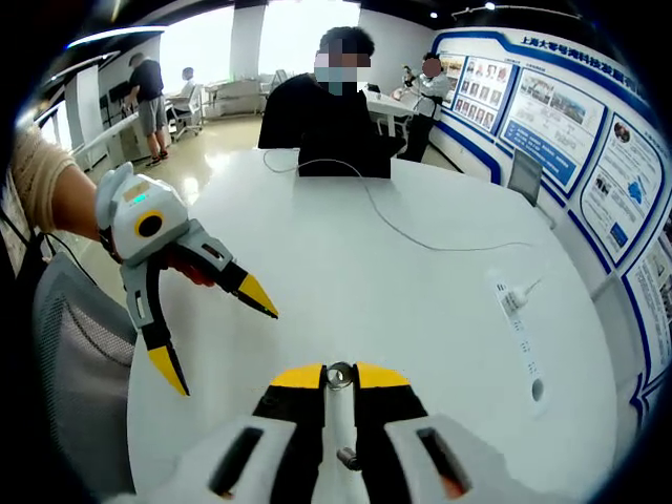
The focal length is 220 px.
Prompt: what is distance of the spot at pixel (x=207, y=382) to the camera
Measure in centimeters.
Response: 18.2 centimeters from the camera.

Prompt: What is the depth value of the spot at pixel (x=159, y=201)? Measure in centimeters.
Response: Depth: 12.2 centimeters.

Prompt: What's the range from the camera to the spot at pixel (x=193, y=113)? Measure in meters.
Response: The depth is 2.271 meters.

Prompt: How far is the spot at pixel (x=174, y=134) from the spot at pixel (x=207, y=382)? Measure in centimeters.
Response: About 391.9 centimeters apart.

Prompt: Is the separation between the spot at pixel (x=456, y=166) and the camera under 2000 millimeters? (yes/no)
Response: no

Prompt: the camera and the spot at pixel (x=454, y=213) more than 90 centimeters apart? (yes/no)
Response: no

